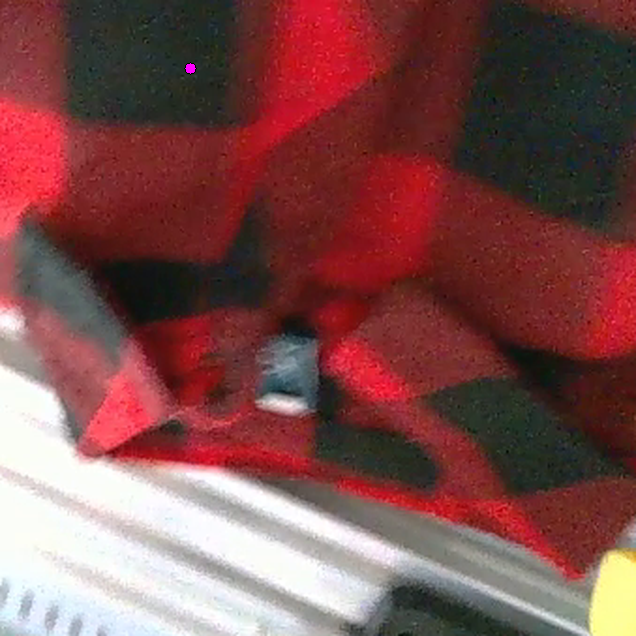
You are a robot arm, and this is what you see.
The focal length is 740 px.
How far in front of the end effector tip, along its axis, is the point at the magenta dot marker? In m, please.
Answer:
0.085
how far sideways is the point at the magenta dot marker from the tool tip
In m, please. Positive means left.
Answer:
+0.008
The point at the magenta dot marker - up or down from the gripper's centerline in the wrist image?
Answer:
up
